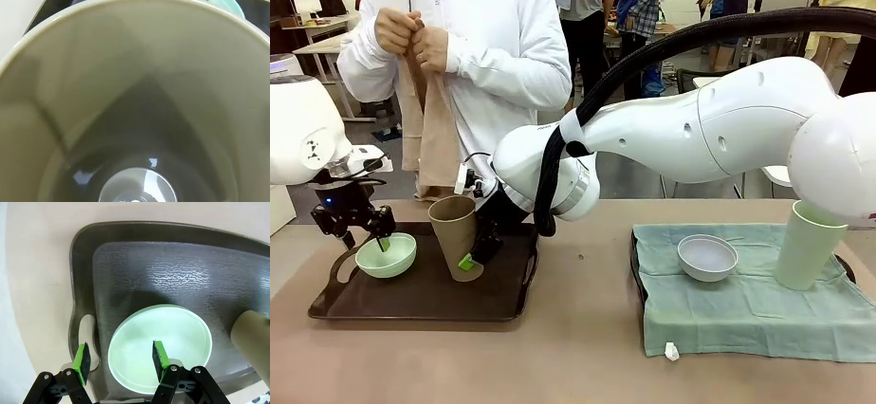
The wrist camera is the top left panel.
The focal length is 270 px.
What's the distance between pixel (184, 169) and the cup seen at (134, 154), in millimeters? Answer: Around 32 millimeters.
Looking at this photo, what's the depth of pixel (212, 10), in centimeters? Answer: Around 8.8 centimeters.
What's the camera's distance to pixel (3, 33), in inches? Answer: Around 11.5 inches.
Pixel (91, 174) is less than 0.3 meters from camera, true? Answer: Yes.
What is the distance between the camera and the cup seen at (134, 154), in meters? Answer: Around 0.162 meters.
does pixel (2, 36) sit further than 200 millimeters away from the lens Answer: Yes.
